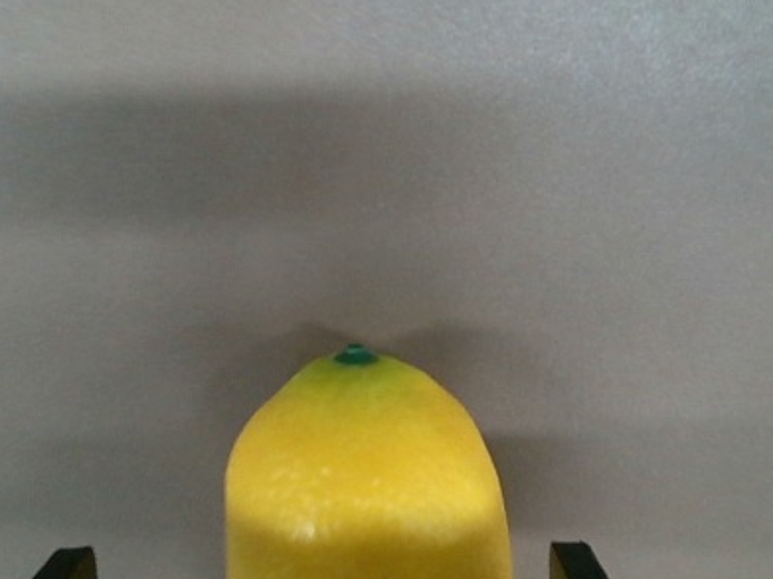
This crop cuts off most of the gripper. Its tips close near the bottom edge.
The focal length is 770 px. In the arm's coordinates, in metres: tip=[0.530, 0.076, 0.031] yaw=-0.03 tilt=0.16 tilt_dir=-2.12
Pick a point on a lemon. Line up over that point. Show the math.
Lemon: at (366, 572)
Spot straight below the gripper: (324, 558)
Gap right in the picture ≈ 0.012 m
Gap up in the picture ≈ 0.011 m
Picture right, in the arm's axes = (cos(yaw), sin(yaw)) = (cos(-0.03), sin(-0.03)) = (1.000, -0.030)
Picture up, in the arm's axes = (-sin(yaw), cos(yaw)) = (0.030, 1.000)
Move = gap right × picture right + gap up × picture up = 0.012 × (1.000, -0.030) + 0.011 × (0.030, 1.000) = (0.012, 0.011) m
New position = tip + move = (0.530, 0.076) + (0.012, 0.011) = (0.542, 0.087) m
Length of the move = √(0.012² + 0.011²) = 0.016 m
Lined up to begin with (within 0.02 m)? 0.016 < 0.02, so yes
